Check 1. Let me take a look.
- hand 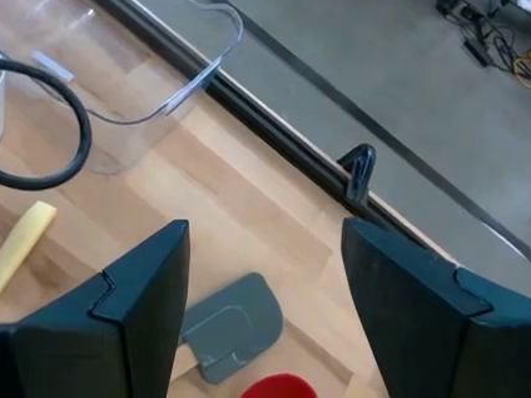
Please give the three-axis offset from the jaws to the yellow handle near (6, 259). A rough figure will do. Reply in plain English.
Shift 0.18 metres to the left, 0.11 metres down and 0.16 metres forward.
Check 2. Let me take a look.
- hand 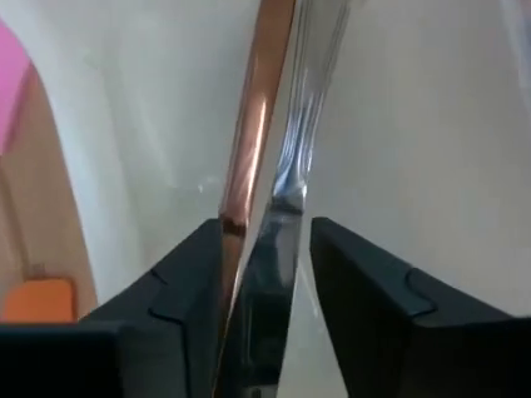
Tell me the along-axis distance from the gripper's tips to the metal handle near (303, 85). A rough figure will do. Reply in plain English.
The metal handle near (303, 85) is 0.07 metres ahead.
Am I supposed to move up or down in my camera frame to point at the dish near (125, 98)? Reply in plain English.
Direction: up.
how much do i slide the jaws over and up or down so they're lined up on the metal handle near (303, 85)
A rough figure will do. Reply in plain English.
Roughly 0.02 metres to the right and 0.03 metres up.
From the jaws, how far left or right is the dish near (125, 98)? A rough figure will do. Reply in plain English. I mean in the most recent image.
Around 0.06 metres to the left.
